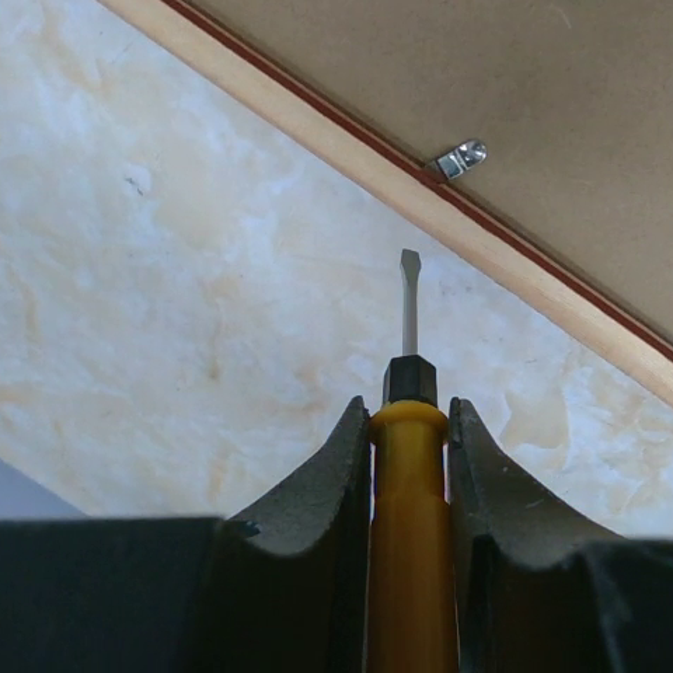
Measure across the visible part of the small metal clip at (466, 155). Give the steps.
Actual size ≈ 1.8 cm
Edge pixels: (437, 173), (484, 145)
Size in the image = √((484 - 437)² + (173 - 145)²) = 55 px
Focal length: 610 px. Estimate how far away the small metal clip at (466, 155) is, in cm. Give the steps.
Distance from the camera = focal length · actual size / size in the image = 610 · 1.8 / 55 = 20.0 cm
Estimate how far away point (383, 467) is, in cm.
12.1
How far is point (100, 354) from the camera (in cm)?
35.1
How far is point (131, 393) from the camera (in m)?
0.360
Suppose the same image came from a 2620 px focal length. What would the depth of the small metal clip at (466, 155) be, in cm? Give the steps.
Distance from the camera = focal length · actual size / size in the image = 2620 · 1.8 / 55 = 85.7 cm
